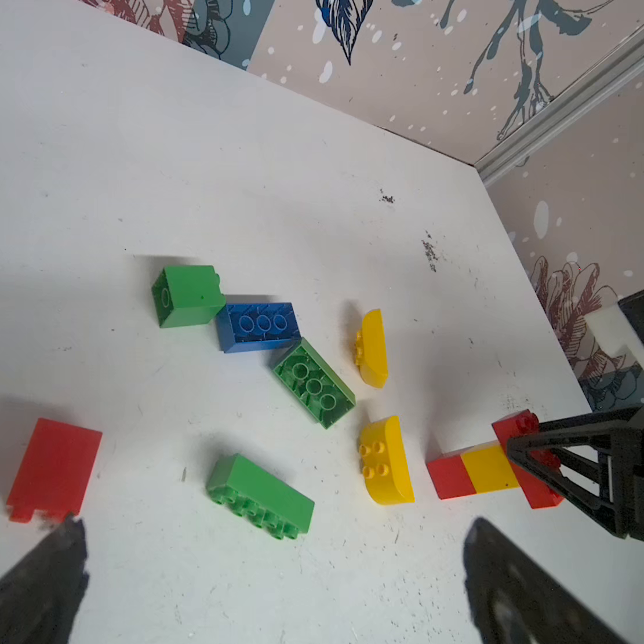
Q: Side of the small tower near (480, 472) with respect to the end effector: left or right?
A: right
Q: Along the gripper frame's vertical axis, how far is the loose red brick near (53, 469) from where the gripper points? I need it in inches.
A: 2.4 inches down
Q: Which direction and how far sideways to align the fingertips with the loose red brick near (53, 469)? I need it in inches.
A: 4.2 inches to the left
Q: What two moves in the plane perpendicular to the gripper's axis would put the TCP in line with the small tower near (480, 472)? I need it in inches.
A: 7.0 inches to the right / 6.9 inches down
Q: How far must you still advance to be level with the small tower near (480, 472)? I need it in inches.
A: ~7.1 inches
